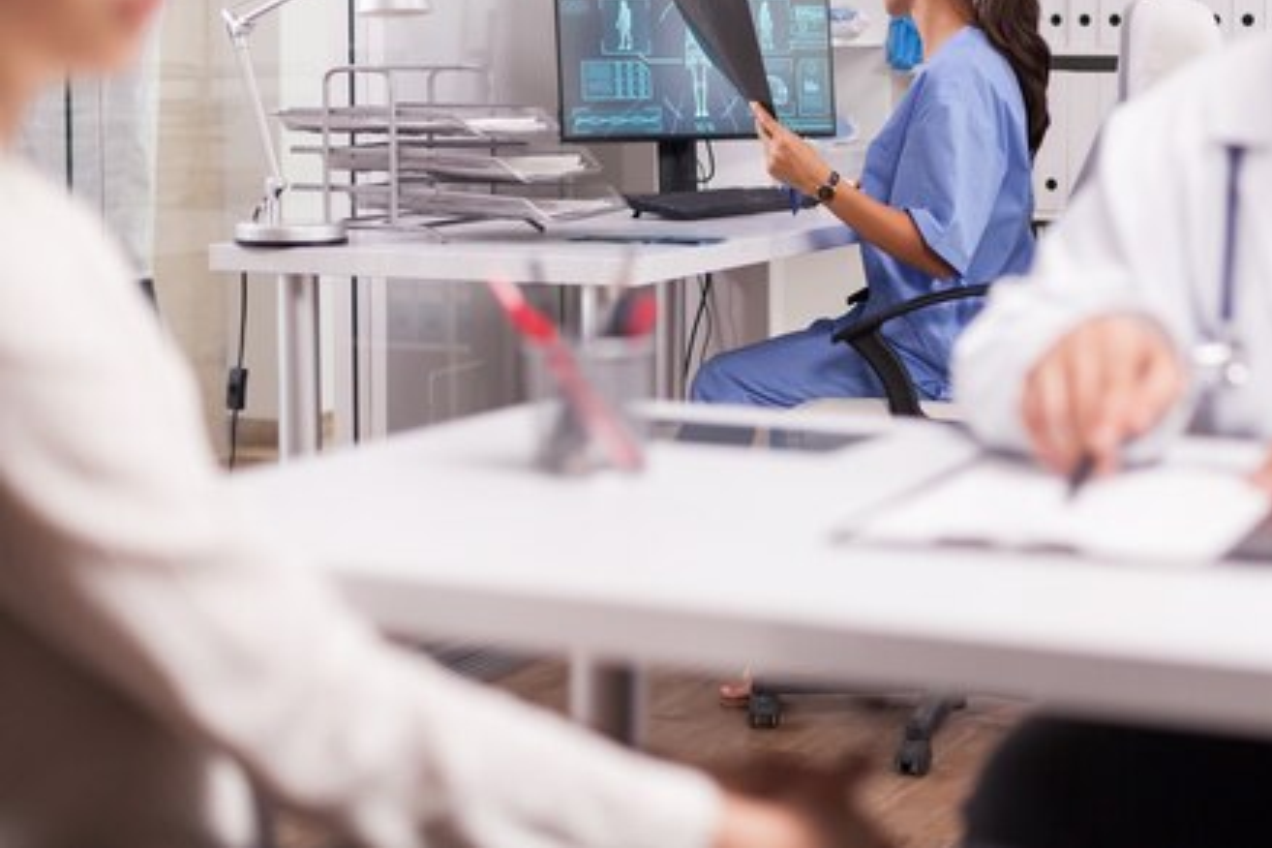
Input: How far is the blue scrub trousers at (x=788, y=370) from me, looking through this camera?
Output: The depth is 4.62 metres.
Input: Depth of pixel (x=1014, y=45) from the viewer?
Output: Looks like 4.83 metres.
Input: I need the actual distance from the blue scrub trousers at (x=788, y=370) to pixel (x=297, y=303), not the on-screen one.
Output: ~0.64 metres
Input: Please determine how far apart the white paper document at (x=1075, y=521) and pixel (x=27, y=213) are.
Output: Close to 0.80 metres.
